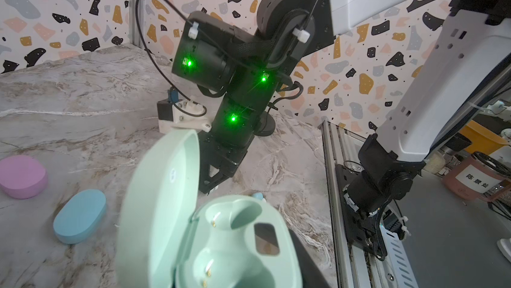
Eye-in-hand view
- As seen in the photo, which lies farther from the camera: the mint charging case seen at [212, 272] or the pink case seen at [20, 175]?
- the pink case
- Determine the length of the pink case seen at [20, 175]. In cm, please.
- 6.2 centimeters
